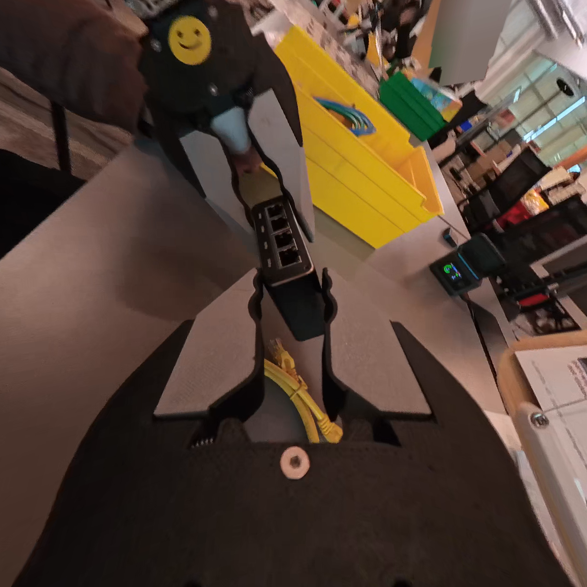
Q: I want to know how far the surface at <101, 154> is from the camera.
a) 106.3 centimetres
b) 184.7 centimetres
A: a
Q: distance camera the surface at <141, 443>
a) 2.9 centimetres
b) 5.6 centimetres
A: b
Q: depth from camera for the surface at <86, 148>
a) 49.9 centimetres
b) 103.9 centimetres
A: b
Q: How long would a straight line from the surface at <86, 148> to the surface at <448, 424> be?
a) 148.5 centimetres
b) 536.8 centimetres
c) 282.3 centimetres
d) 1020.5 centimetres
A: a
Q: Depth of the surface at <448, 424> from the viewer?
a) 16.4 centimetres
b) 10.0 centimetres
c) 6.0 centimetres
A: c
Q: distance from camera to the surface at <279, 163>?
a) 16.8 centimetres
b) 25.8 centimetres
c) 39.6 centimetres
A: a
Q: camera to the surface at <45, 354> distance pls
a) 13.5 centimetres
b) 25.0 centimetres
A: a
